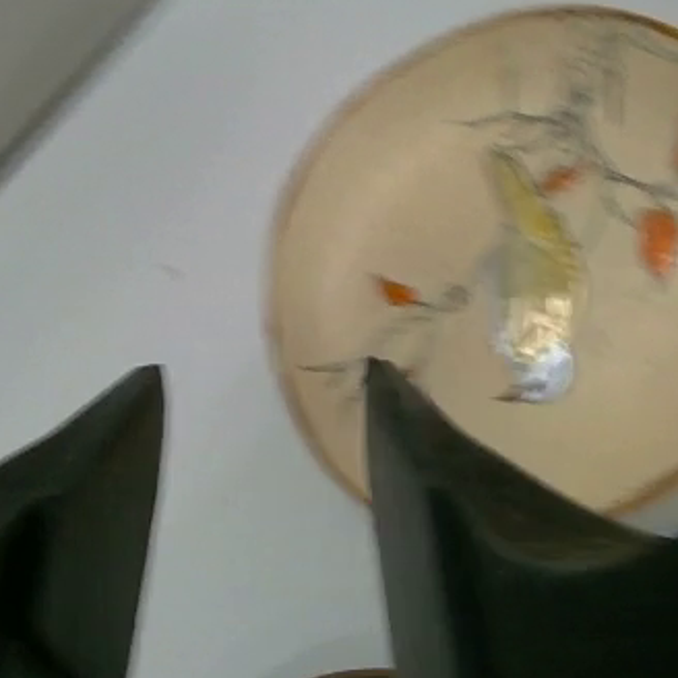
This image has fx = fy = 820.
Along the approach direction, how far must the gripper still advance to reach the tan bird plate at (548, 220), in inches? 5.1in
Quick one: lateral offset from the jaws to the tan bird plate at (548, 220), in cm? 10.0cm right
